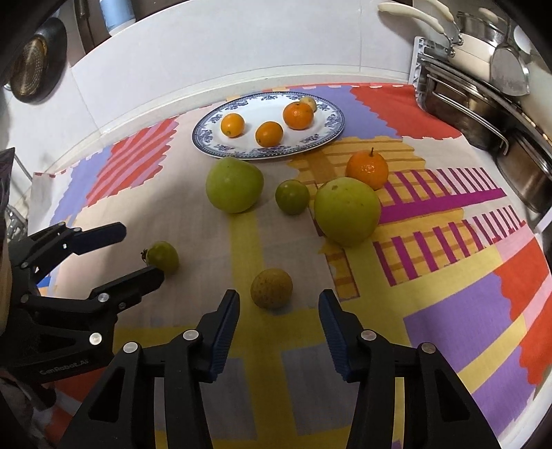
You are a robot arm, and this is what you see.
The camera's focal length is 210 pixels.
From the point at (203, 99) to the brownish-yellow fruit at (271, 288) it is 38.2 centimetres.
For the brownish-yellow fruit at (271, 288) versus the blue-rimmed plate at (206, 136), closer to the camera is the brownish-yellow fruit.
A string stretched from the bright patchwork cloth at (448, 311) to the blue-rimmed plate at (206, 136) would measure 33.8 centimetres.
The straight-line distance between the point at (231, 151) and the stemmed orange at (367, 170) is 15.3 centimetres.
